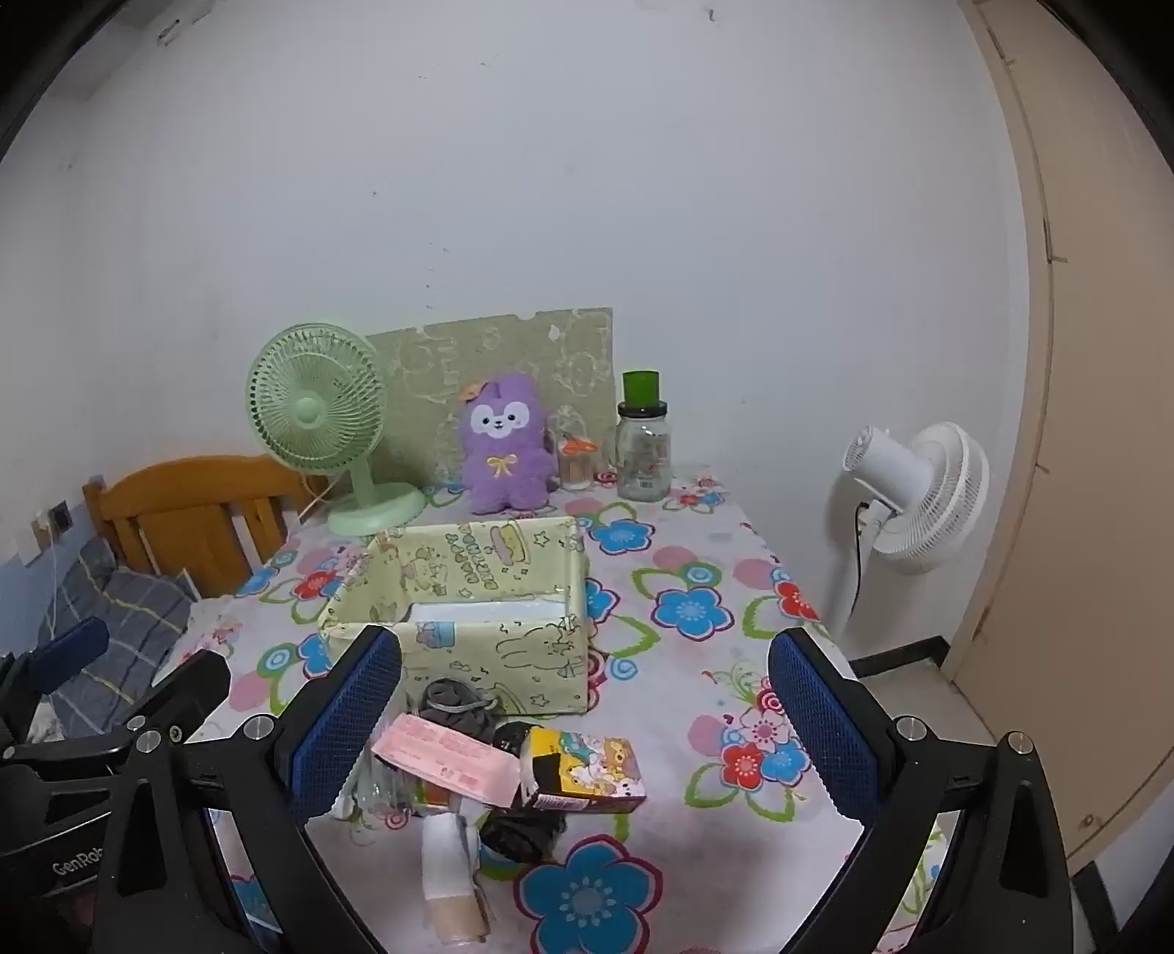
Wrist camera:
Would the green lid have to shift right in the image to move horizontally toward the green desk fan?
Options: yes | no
no

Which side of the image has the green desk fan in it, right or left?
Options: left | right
left

